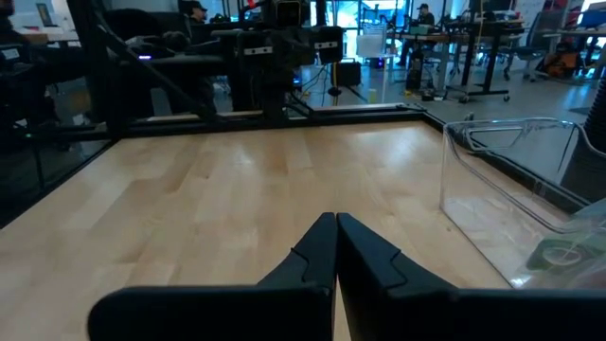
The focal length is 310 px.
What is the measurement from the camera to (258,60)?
535 mm

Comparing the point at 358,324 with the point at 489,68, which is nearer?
the point at 358,324

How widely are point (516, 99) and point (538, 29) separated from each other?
1.476 metres

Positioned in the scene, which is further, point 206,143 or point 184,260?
point 206,143

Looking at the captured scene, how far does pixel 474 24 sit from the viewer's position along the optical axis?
12.445ft

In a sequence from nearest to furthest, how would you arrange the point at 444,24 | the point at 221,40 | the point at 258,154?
the point at 258,154 < the point at 221,40 < the point at 444,24

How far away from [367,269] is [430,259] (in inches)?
11.11

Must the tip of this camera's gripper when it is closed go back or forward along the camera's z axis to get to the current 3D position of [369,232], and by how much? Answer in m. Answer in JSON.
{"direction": "back", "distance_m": 0.023}

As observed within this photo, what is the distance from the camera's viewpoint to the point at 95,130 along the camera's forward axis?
70.1cm

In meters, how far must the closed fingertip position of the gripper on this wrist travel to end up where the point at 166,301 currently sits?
0.079

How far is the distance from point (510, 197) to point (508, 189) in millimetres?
25

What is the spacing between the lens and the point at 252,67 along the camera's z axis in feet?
1.761

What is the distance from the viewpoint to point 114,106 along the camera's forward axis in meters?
0.671

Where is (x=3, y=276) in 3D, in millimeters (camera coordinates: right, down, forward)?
(-310, 106, 312)

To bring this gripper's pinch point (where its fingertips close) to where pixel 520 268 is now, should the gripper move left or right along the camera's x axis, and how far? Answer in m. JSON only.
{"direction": "right", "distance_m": 0.201}

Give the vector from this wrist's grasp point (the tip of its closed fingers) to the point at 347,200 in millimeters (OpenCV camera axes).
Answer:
(48, 20, 316)

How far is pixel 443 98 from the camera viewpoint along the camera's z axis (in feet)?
13.951

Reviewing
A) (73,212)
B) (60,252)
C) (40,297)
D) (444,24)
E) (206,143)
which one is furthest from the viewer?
(444,24)

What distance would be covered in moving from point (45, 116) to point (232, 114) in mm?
446

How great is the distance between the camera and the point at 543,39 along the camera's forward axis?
4.645m

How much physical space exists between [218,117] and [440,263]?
0.577 meters

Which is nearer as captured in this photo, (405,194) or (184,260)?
(184,260)

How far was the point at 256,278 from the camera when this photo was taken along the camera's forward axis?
29.9 cm

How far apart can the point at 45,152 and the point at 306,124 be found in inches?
21.78

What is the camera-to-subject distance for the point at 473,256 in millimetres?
316

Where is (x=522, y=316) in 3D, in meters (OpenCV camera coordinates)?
(0.025, 0.017, 0.035)

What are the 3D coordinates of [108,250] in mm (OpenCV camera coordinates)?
(-222, 88, 342)
